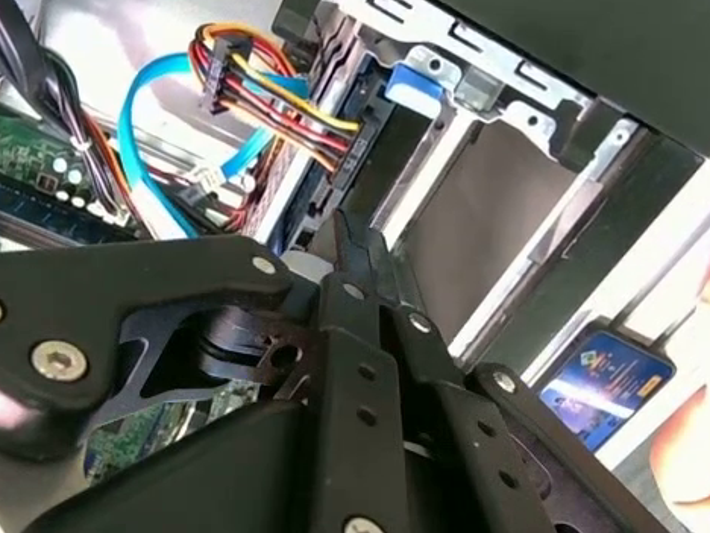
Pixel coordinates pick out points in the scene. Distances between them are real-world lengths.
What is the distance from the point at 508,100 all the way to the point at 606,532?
0.131 m

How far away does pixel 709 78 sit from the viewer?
0.572ft

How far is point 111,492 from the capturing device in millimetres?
61

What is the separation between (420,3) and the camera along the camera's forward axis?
0.162 m

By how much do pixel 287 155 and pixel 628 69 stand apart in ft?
0.380

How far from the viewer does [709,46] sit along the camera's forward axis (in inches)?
6.72

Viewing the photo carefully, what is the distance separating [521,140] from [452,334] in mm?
94

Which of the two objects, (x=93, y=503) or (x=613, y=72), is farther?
(x=613, y=72)

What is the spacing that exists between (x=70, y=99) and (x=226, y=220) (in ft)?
0.297

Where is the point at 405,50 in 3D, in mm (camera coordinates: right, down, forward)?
(15, -63, 179)

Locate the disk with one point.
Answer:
[422, 84]

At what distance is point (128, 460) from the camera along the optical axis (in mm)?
438

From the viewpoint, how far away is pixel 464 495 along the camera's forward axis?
0.270 ft

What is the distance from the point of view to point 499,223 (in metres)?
0.266

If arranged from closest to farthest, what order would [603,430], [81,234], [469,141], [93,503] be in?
[93,503]
[81,234]
[469,141]
[603,430]

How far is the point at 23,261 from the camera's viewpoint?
79 millimetres

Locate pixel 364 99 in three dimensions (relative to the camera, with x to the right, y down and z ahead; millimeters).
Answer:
(3, -52, 191)

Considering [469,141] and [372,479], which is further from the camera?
[469,141]
